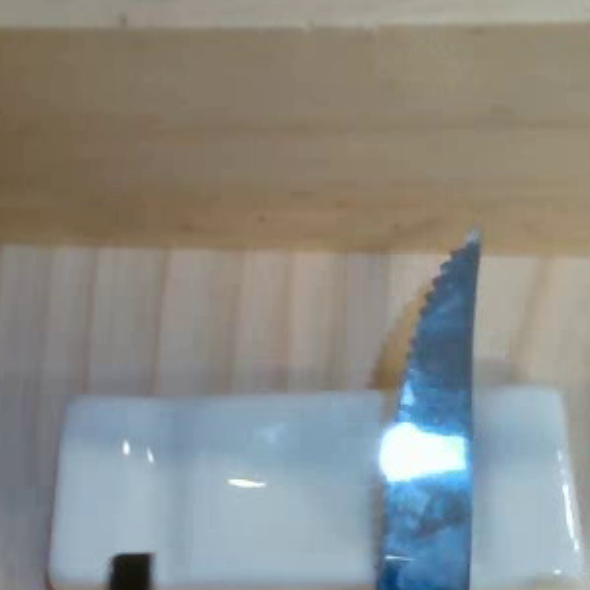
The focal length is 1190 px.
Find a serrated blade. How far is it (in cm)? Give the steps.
Pixel: (423, 458)
Opposite edges: (383, 505), (470, 508)
Span in the image = sqrt((470 - 383)^2 + (508 - 505)^2) = 87 px
Actual span ≈ 1.7 cm
Distance from the camera = focal length * actual span / span in the image = 1190 * 1.7 / 87 = 23.3 cm
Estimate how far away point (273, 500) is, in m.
0.246
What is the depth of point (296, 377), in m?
0.268
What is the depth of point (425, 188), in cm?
24.1
